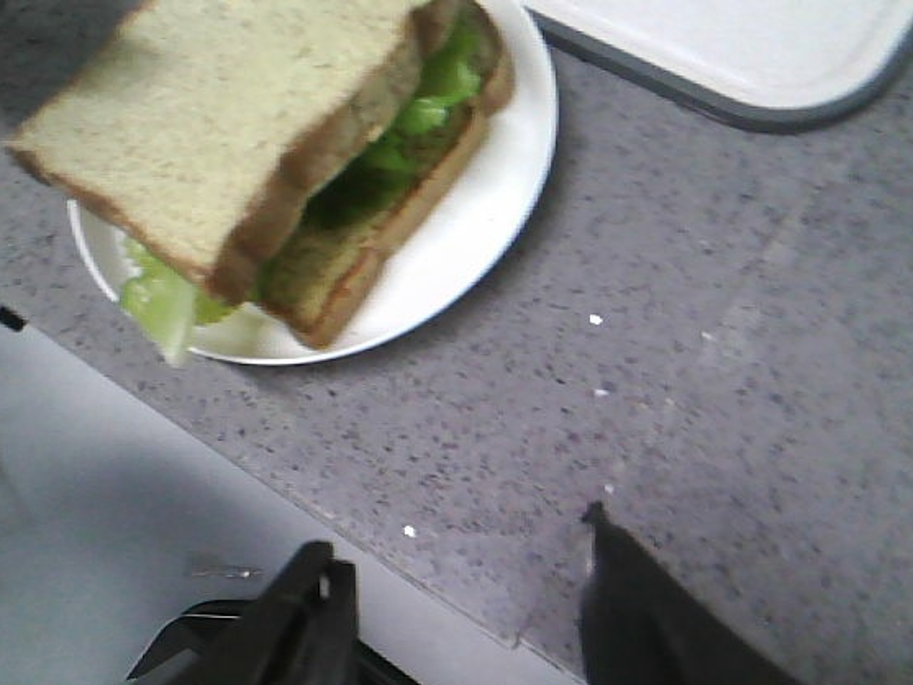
Reaching the sandwich means the fingers travel 5.8cm left, 5.1cm up and 14.9cm forward.
The in-plane displacement between the gripper axis and the plate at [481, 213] amounts to 0.7cm right and 2.2cm up.
The plate sits 29.4cm from the camera.
